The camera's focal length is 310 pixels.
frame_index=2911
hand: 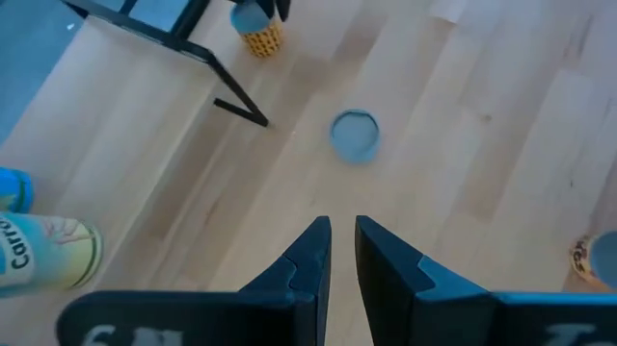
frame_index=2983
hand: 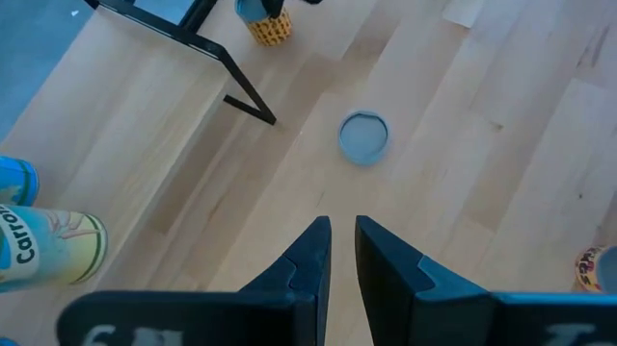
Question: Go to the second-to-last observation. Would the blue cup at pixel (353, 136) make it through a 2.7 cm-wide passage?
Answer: no

